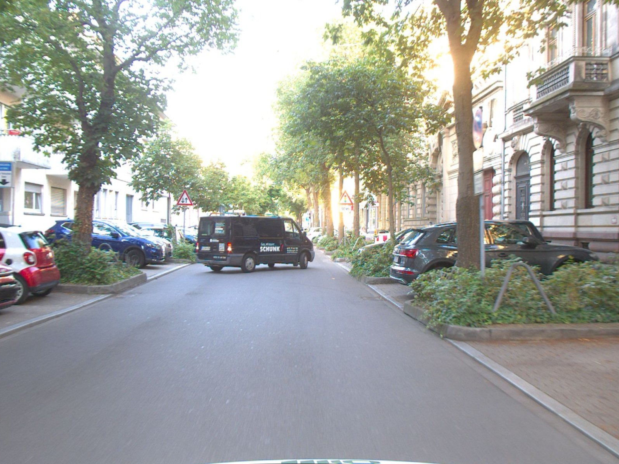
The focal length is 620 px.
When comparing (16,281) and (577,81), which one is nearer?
(16,281)

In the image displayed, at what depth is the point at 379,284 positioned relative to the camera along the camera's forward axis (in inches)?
700

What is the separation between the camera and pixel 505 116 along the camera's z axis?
25.3 meters

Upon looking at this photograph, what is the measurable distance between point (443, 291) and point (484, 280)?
1.29 metres

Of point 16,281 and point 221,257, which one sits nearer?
point 16,281

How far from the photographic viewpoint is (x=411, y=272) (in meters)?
13.5

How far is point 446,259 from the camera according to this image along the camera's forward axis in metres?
13.5

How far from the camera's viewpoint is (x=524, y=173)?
24.2 meters

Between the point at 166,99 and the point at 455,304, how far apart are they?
1085 cm

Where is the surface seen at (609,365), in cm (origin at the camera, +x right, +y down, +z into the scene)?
(340, 145, 716)

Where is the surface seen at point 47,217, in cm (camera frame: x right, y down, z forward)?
(-1204, -63, 2841)

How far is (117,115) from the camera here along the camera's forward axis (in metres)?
15.9

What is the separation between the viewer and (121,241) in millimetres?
22513

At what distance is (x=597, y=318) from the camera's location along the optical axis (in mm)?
9255

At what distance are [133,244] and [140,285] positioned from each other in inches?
199

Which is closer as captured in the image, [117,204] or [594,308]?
[594,308]

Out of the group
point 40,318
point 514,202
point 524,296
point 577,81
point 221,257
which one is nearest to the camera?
point 524,296

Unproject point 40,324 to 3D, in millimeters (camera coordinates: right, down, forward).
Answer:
(-4544, 1502, 10490)

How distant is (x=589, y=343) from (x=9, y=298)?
9438mm

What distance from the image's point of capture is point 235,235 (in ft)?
71.4

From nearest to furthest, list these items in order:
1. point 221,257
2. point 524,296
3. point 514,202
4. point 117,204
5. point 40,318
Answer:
point 524,296
point 40,318
point 221,257
point 514,202
point 117,204

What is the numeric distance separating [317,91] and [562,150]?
8108mm

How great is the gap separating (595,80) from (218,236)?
42.3 ft
